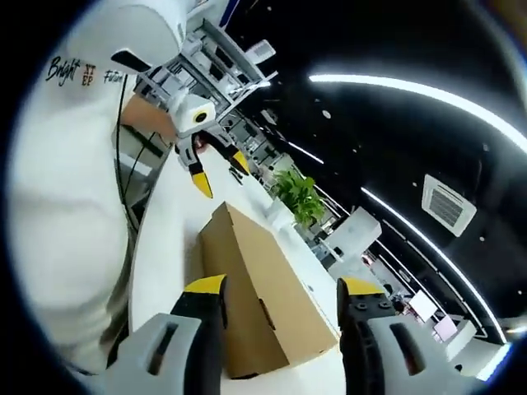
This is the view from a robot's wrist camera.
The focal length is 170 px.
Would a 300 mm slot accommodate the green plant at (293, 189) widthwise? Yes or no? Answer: yes
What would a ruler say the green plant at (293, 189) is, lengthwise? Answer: 350 mm
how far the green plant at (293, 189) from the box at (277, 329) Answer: 771 mm
